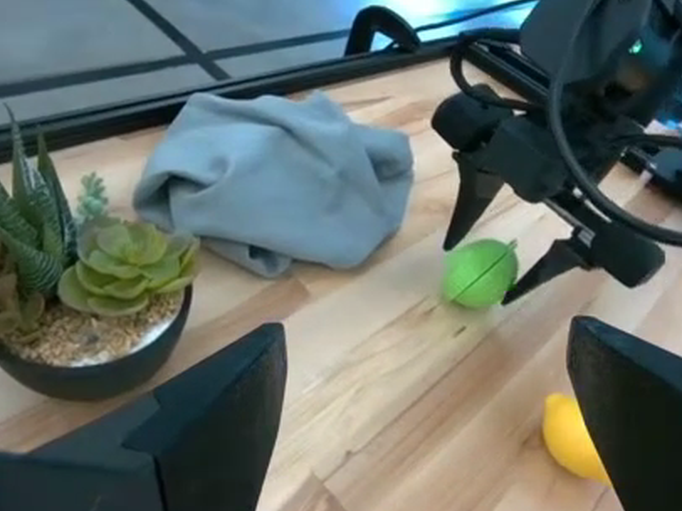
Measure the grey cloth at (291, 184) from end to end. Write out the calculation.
Actual size ≈ 20.1 cm
Edge pixels: (170, 125), (393, 234)
Size in the image = √((393 − 170)² + (234 − 125)²) = 248 px
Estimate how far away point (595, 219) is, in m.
0.357
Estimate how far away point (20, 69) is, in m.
1.871
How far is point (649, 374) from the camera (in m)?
0.078
